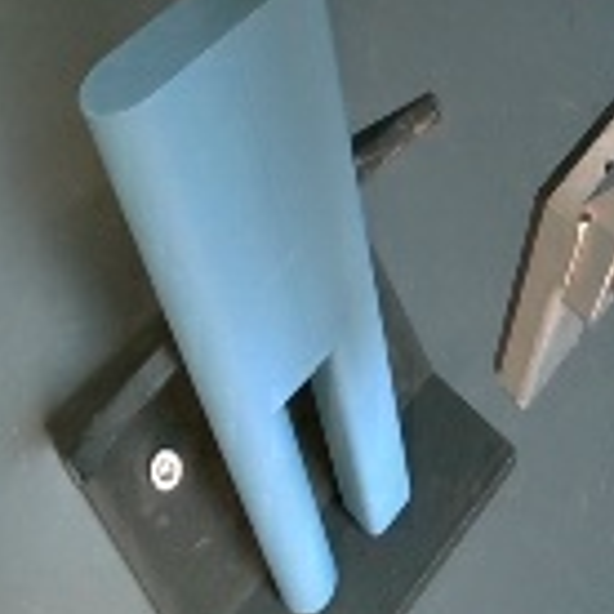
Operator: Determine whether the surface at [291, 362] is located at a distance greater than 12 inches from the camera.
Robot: no
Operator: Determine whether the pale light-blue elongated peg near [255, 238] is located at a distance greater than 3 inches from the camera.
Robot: yes
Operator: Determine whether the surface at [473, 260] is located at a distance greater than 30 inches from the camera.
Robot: no
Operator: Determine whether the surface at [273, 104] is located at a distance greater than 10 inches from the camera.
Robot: no
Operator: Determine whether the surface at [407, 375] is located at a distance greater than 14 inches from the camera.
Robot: no
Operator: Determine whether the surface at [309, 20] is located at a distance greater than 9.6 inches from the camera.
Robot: no
